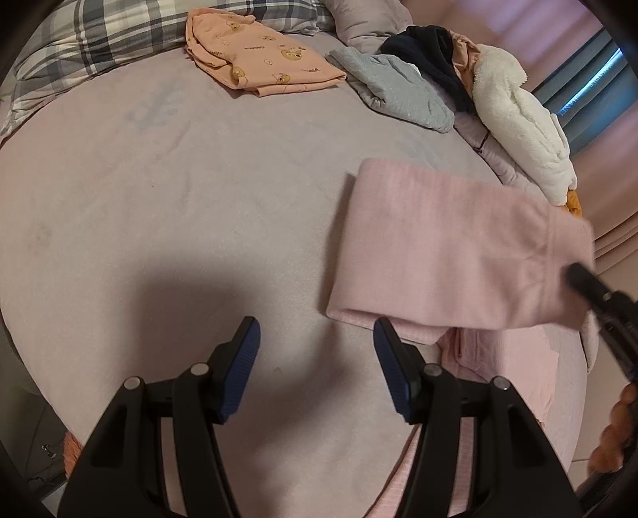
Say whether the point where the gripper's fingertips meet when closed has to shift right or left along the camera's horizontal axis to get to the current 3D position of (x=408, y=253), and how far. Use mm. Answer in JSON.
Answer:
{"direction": "right", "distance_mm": 59}

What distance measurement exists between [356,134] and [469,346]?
0.870ft

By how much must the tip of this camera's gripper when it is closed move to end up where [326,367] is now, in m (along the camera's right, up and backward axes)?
(0.004, -0.034, -0.016)

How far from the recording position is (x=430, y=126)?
369mm

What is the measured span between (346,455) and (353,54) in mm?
539

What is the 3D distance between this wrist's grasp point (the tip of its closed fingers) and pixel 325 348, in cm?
3.1

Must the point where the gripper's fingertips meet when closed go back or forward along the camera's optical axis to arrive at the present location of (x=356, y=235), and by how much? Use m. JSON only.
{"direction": "forward", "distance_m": 0.038}

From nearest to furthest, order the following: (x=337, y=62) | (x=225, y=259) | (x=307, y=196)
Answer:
(x=225, y=259), (x=307, y=196), (x=337, y=62)

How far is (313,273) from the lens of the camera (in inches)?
6.69

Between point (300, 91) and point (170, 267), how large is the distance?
0.273m

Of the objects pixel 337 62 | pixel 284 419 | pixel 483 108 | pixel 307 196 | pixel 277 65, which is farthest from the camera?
pixel 483 108

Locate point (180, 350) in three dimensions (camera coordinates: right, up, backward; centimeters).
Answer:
(-8.0, -5.1, -11.6)

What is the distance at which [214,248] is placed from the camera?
0.486 ft

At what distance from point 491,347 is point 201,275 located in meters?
0.291

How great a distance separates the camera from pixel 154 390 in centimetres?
6.4

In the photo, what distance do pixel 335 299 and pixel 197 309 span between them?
8.5cm

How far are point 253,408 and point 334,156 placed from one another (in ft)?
0.746

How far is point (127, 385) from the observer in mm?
59

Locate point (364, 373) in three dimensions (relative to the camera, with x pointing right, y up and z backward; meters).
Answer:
(0.031, -0.078, -0.155)

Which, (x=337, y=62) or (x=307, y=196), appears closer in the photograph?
(x=307, y=196)

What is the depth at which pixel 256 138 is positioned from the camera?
20.0 cm

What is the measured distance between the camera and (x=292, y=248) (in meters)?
0.171

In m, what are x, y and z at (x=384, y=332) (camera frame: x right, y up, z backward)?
(0.029, -0.031, -0.102)

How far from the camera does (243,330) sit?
3.98 inches

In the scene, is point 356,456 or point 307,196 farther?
point 307,196

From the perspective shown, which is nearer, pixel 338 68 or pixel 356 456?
pixel 356 456

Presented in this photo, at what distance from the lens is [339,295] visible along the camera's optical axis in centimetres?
15.3
